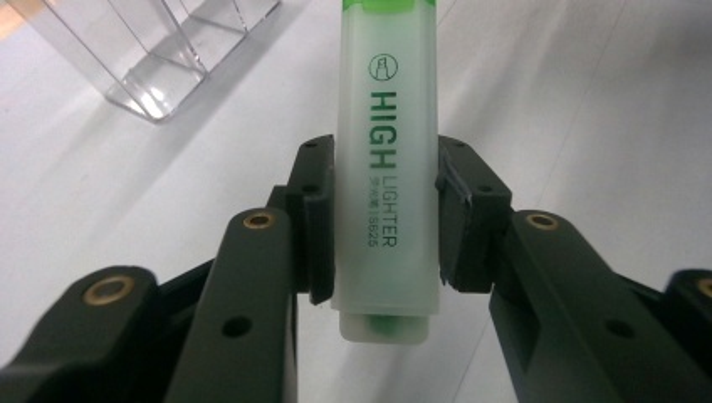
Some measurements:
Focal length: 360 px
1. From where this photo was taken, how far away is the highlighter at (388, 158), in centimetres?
7.4 centimetres
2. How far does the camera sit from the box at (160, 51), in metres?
0.215 metres
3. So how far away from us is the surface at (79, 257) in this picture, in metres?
0.176 metres
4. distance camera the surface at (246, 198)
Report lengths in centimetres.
17.9 centimetres
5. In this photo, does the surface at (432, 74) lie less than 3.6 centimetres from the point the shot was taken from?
no
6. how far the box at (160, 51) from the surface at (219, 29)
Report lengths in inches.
1.8 inches
